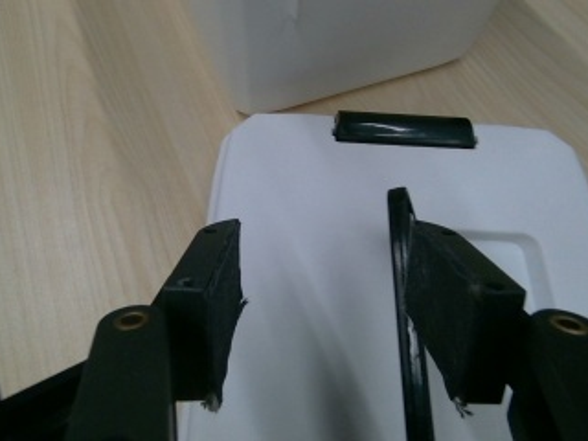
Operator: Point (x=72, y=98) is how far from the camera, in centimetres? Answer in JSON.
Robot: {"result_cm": 22.7}
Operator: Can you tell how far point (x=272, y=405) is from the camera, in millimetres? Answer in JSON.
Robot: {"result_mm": 144}
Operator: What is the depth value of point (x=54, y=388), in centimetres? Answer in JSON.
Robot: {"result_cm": 6.3}
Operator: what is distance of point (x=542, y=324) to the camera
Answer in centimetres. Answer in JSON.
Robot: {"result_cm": 6.7}
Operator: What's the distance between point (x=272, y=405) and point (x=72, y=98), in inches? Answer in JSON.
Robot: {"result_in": 7.9}
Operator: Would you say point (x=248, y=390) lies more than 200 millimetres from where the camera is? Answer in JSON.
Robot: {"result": false}
